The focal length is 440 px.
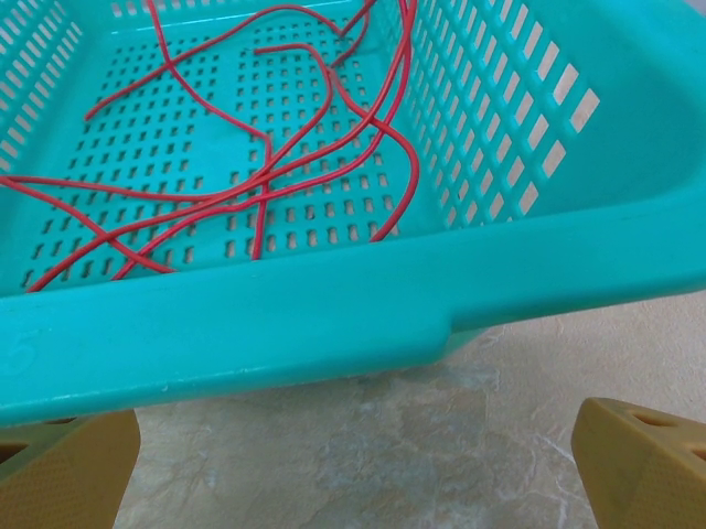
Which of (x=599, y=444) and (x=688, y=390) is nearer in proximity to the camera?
(x=599, y=444)

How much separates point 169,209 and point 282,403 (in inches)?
4.40

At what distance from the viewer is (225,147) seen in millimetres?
231

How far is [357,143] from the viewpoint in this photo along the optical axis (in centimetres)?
22.7

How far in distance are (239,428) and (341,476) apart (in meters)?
0.04

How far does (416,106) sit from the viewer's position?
207 millimetres

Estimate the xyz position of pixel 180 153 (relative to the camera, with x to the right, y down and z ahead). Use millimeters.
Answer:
(-90, -57, 230)

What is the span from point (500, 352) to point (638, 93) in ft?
0.33

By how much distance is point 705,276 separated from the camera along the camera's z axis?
0.165 ft

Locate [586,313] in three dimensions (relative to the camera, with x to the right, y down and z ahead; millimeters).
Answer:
(89, 19, 162)

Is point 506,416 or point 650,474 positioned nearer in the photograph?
point 650,474

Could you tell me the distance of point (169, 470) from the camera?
14.0 cm

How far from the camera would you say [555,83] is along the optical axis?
0.11 metres

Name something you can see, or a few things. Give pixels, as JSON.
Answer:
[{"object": "looped red cables", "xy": [263, 189]}]

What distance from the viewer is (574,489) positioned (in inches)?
5.08

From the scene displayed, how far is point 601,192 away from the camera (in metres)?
0.09

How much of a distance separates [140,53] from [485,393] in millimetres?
311
